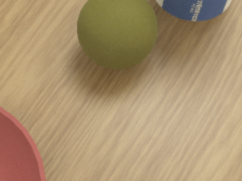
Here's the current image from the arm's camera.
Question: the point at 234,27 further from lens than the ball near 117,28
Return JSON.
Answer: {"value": true}

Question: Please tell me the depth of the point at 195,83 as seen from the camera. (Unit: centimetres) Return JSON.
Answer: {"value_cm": 36.9}

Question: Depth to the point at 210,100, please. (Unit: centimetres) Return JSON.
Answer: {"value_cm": 36.3}

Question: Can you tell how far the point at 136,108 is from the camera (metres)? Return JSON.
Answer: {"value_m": 0.357}

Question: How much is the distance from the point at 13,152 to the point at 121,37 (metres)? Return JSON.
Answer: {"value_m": 0.103}

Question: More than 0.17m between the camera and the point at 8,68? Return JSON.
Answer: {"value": true}

